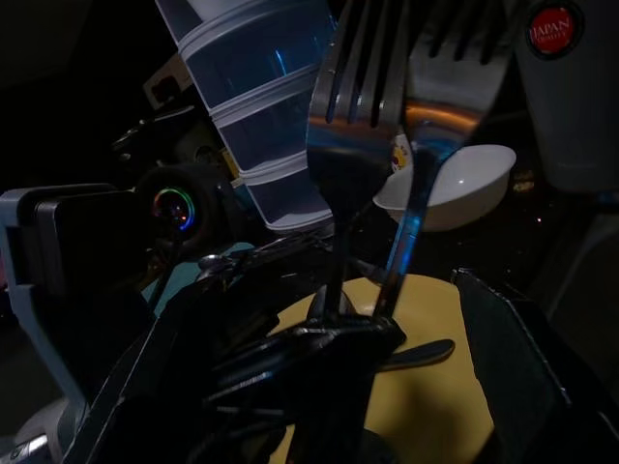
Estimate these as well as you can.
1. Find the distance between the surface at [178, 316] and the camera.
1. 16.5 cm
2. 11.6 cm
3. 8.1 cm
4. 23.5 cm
3.
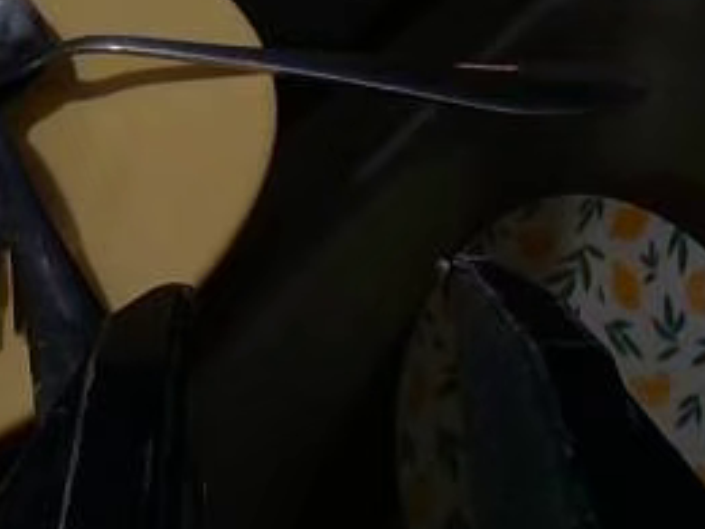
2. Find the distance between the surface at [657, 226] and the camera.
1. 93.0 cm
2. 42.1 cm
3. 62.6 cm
2.
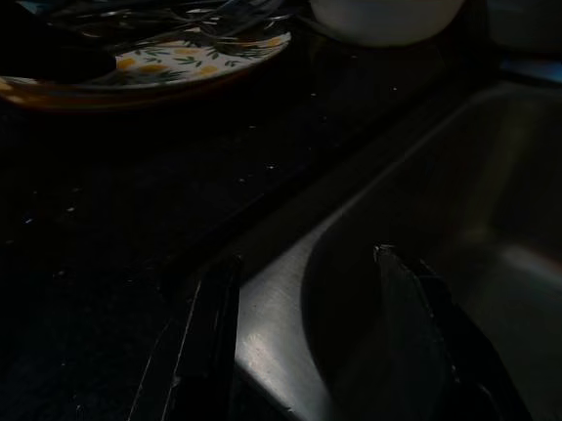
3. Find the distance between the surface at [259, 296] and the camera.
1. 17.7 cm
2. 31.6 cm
1.
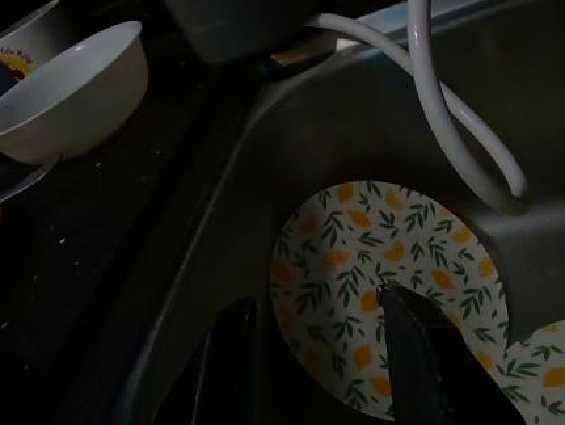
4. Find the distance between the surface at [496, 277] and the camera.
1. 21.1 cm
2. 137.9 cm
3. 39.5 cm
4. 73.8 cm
3.
